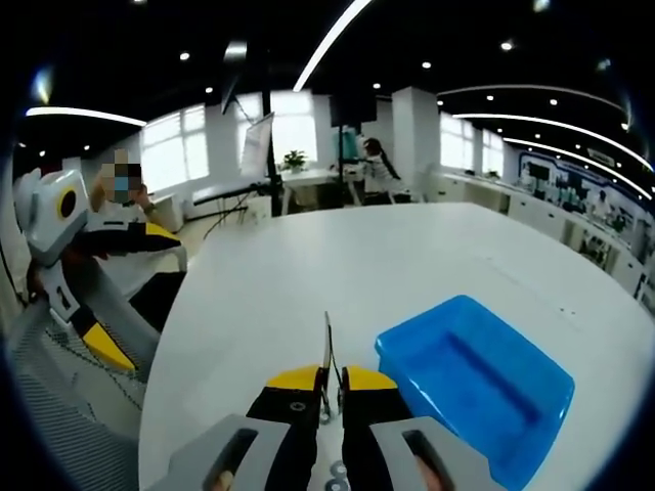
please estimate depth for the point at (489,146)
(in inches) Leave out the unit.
165.6

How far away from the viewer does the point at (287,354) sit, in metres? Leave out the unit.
0.206

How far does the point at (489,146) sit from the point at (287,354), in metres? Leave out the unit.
6.924

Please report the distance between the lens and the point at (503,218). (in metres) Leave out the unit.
0.681

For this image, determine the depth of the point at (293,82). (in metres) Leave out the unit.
3.062

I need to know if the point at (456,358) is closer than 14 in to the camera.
yes

